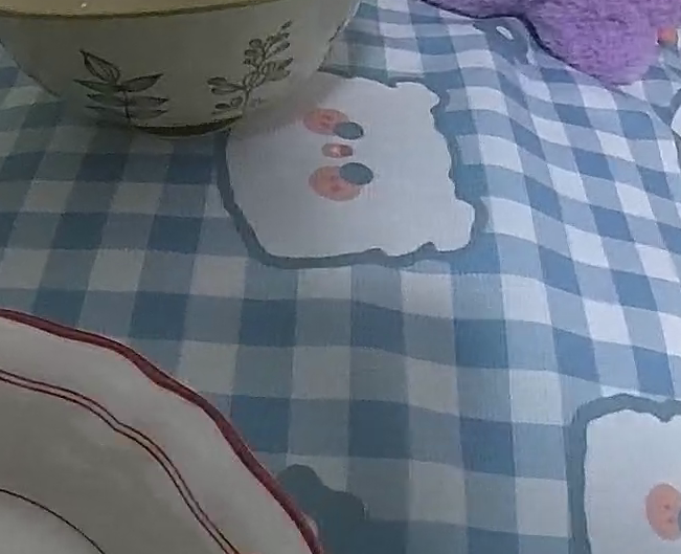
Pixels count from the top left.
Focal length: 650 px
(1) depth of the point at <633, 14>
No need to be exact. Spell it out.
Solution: twenty-five centimetres
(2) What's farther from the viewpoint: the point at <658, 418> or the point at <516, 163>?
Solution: the point at <516, 163>
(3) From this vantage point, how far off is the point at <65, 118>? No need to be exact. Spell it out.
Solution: twenty-one centimetres
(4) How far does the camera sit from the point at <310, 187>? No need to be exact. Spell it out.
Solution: twenty centimetres
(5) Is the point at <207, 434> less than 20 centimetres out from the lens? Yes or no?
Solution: yes
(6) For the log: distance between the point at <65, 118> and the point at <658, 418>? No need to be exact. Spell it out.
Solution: twenty-one centimetres
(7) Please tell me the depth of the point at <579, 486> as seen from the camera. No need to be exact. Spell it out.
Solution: fifteen centimetres
